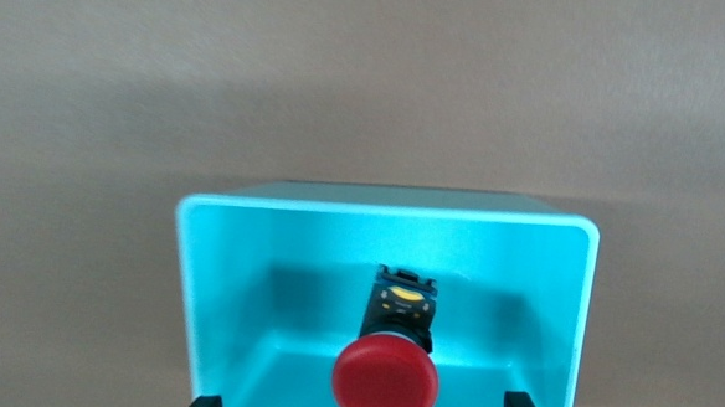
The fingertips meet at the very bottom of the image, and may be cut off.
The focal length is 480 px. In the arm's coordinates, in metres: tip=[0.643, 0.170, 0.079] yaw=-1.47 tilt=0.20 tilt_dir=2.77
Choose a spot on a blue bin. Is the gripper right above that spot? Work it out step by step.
Blue bin: pixel (580, 292)
Going straight down, the gripper lands at: (369, 392)
Error right in the picture ≈ 0.074 m
Error up in the picture ≈ 0.036 m
Picture right, in the arm's axes = (cos(yaw), sin(yaw)) = (cos(-1.47), sin(-1.47)) = (0.101, -0.995)
Picture up, in the arm's axes = (-sin(yaw), cos(yaw)) = (0.995, 0.101)
Move = error right × picture right + error up × picture up = 0.074 × (0.101, -0.995) + 0.036 × (0.995, 0.101) = (0.043, -0.070) m
Target = tip + move = (0.643, 0.170) + (0.043, -0.070) = (0.686, 0.100) m
Distance to move = √(0.043² + (-0.070)²) = 0.082 m
Lined up (within 0.02 m)? 0.082 ≥ 0.02, so no
